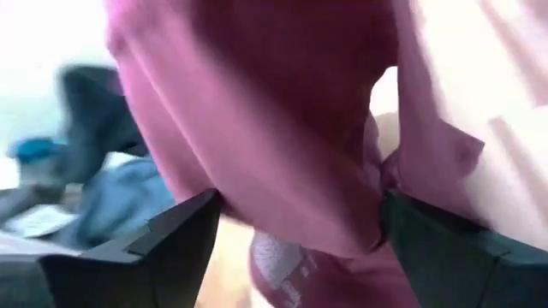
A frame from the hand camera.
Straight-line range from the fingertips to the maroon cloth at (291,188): 0.013m.
